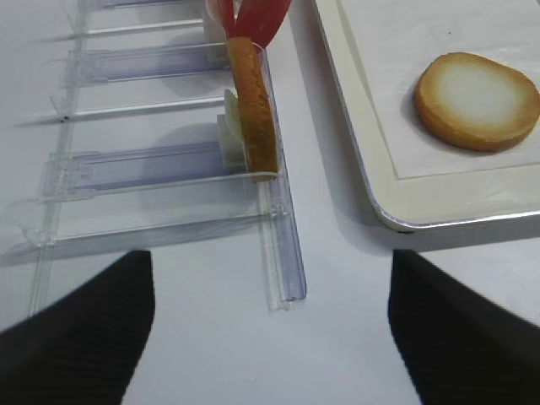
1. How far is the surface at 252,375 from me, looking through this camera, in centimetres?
24.9
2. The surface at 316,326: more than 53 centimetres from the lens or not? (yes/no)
no
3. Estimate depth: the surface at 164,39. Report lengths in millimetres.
409
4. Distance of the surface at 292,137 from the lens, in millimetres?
343
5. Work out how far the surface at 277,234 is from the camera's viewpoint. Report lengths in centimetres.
29.7
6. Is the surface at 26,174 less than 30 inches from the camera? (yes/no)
yes
